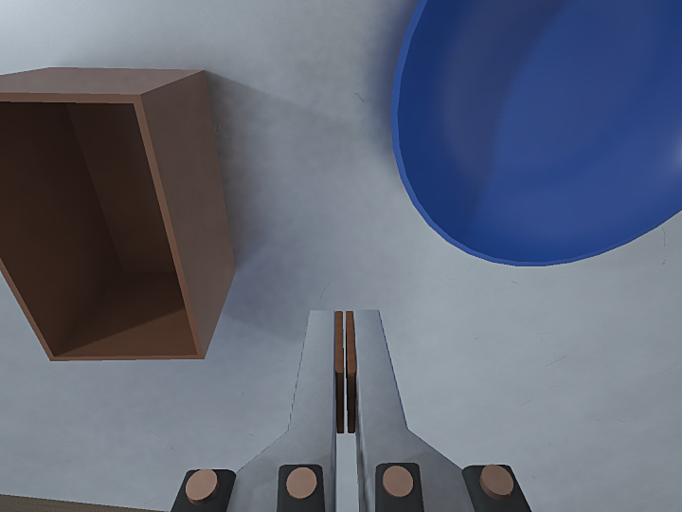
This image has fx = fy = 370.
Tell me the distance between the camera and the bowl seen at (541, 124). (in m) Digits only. 0.201
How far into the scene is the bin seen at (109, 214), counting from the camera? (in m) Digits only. 0.220
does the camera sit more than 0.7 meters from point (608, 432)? no
